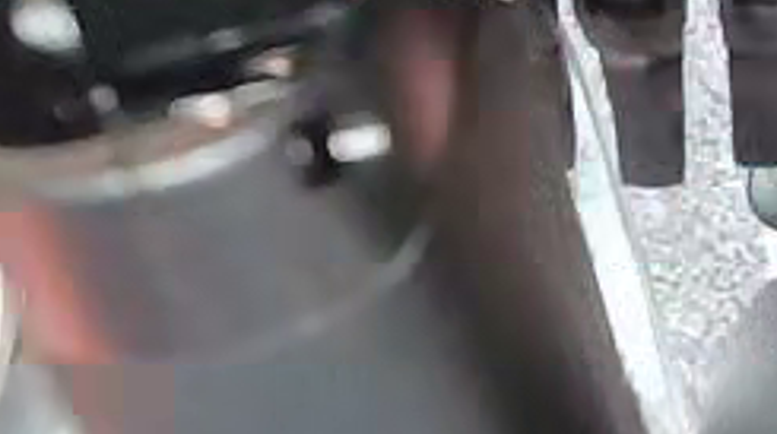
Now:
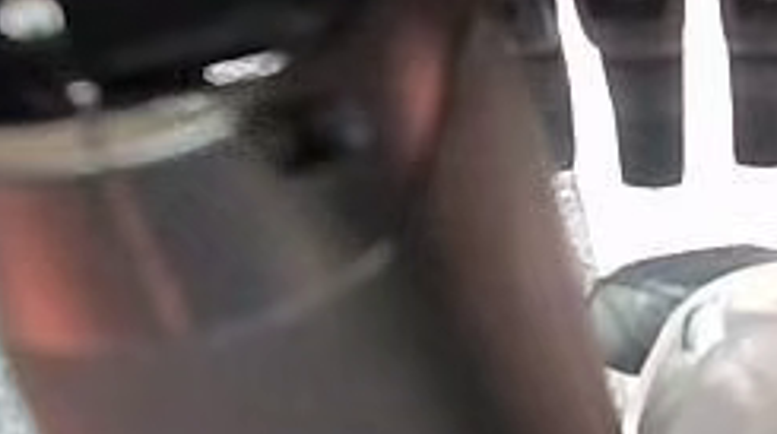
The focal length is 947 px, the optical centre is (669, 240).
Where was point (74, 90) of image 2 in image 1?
on the gripper
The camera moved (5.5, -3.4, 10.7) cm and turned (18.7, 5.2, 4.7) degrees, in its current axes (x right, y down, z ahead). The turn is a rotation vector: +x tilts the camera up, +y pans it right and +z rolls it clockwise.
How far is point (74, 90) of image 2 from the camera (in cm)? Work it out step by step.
Match in image 1: it moves with the camera, so can't triangulate
Estimated depth ≈ 5.4 cm
